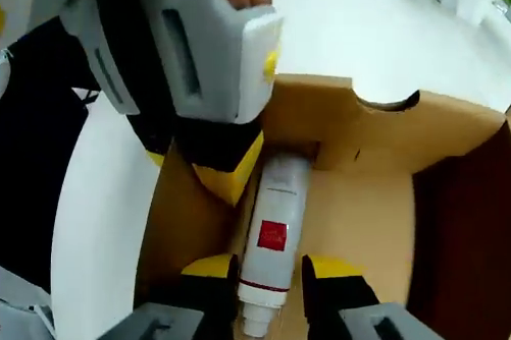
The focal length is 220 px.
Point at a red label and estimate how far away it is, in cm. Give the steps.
Pixel: (271, 239)
Edge pixels: (260, 233), (286, 238)
Apparent size = sqrt((286 - 260)^2 + (238 - 233)^2) = 26 px
Physical size: about 1.4 cm
Depth = focal length * physical size / apparent size = 220 * 1.4 / 26 = 11.8 cm
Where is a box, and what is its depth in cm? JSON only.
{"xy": [442, 193], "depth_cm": 11.2}
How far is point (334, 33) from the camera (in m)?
0.215
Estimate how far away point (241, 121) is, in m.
0.061
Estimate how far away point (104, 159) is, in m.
0.198
